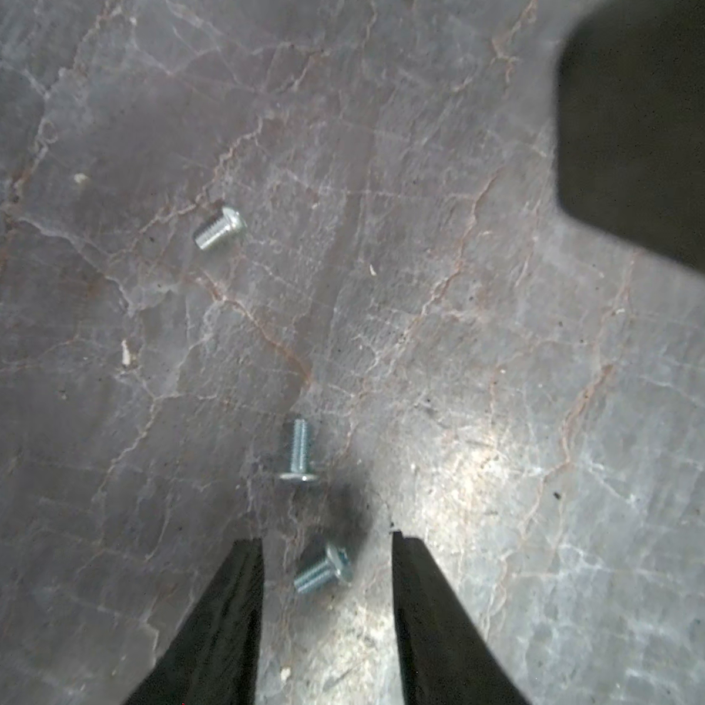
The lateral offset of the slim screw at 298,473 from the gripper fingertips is 0.006 metres to the left.
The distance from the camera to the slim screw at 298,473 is 0.107 metres.
